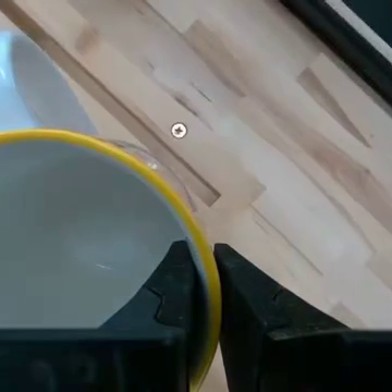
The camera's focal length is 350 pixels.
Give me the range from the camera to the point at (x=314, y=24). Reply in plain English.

The range from the camera to the point at (x=314, y=24) is 14.8 inches.

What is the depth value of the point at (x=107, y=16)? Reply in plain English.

In this image, the depth of the point at (x=107, y=16) is roughly 14.3 inches.

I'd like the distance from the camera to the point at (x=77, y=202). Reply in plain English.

The z-distance from the camera to the point at (x=77, y=202) is 5.2 inches.

